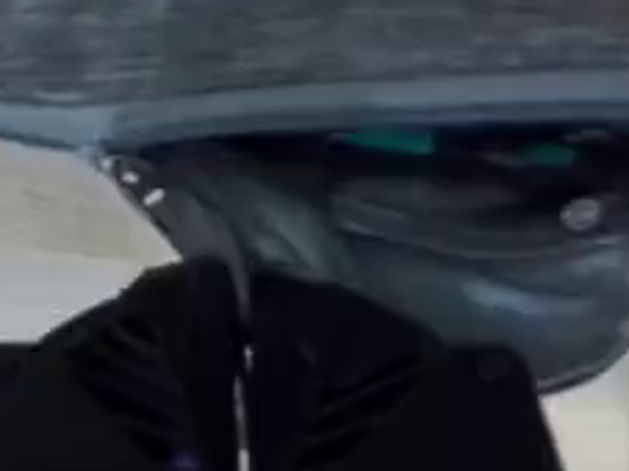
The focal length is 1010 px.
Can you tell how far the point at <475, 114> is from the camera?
I'd say 21.5 centimetres.

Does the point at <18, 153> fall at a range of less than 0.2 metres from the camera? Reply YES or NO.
NO

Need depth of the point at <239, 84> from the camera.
Roughly 21.2 centimetres from the viewpoint.

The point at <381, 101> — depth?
Depth: 21.2 centimetres.

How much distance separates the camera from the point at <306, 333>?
It's about 15.1 centimetres away.

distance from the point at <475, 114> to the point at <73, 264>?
Approximately 17.7 centimetres.

